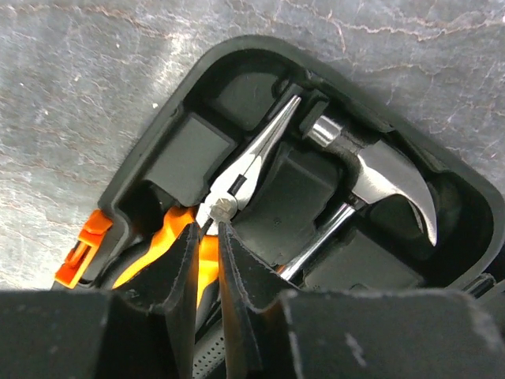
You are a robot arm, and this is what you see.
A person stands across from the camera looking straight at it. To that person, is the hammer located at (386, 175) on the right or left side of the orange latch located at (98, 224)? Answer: left
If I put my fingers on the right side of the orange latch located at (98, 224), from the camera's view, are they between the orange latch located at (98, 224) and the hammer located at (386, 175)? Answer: yes
